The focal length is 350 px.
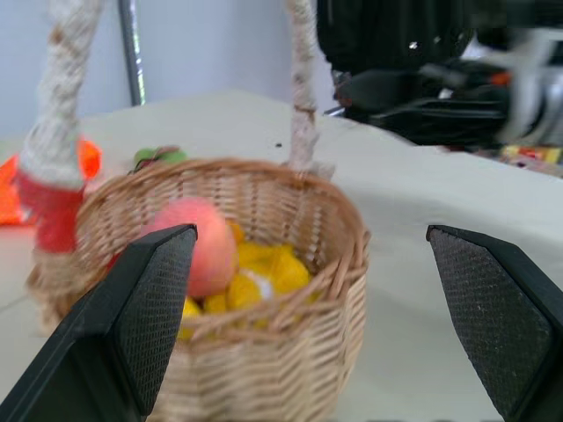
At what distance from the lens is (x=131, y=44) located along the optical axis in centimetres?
89.6

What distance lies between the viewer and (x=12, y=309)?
269 millimetres

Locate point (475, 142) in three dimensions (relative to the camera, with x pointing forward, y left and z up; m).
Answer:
(0.245, -0.138, 0.049)

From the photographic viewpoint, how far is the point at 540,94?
0.733 ft

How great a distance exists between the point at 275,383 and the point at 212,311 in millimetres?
83

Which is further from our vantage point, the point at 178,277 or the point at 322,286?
the point at 322,286

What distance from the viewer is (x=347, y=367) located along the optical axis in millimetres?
213

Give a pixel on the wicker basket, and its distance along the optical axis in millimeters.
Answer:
[263,289], 232 millimeters

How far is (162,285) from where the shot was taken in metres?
0.077

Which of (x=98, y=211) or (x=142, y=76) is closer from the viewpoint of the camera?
(x=98, y=211)

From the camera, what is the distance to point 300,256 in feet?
0.953

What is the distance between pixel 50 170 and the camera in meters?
0.123

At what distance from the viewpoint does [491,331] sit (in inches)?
2.89

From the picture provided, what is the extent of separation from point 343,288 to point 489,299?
9.9 cm

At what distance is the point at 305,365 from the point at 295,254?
0.133 m

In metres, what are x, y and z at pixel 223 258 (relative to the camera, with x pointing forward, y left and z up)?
(0.225, 0.037, -0.030)
